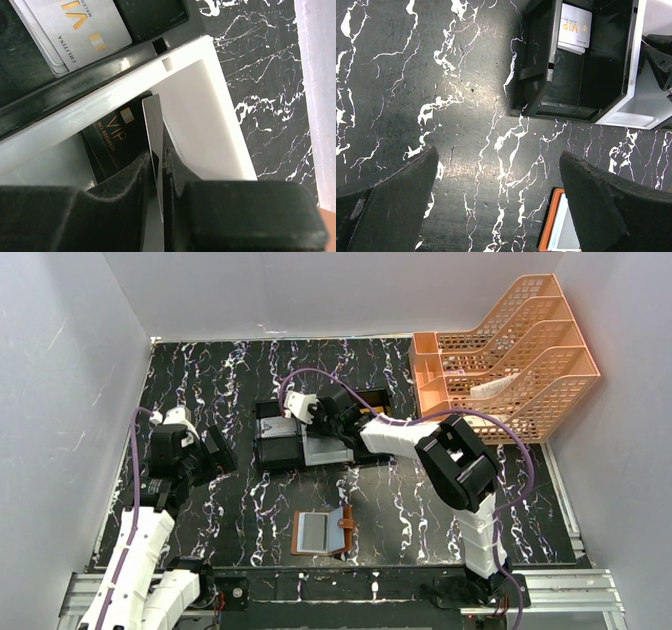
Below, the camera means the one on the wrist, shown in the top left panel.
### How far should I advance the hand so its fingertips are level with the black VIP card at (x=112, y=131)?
0.6 inches

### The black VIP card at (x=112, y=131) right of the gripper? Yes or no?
No

